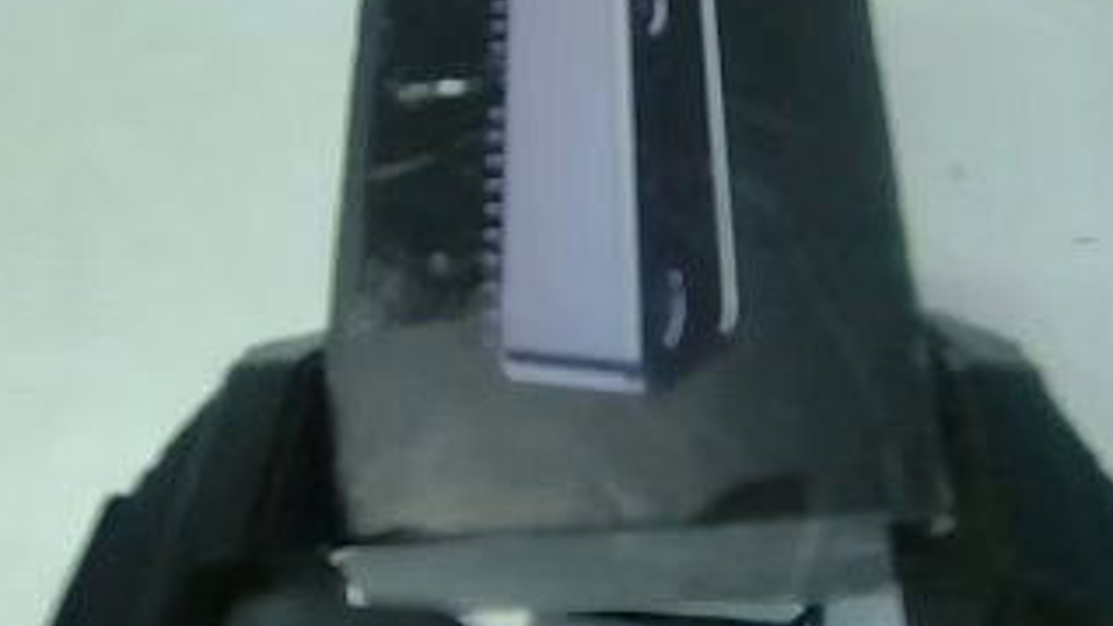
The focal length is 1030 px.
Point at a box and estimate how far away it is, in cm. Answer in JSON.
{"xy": [628, 347], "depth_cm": 9.4}
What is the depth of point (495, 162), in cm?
10.2
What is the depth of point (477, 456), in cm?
9.2
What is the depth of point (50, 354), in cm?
20.9
